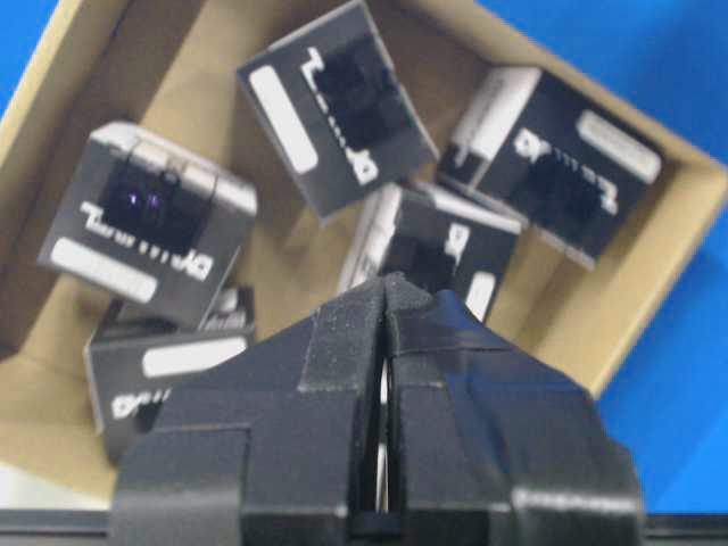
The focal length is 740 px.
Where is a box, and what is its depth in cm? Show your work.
Location: (336, 108)
Endpoints: (295, 30), (375, 189)
Size in pixels = sqrt((375 - 295)**2 + (189 - 30)**2) = 178 px
Physical size ~ 5.8 cm
Depth = focal length * physical size / size in pixels = 740 * 5.8 / 178 = 24.1 cm
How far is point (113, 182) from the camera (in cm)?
24.4
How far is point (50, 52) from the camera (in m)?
0.215
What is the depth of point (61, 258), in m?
0.248
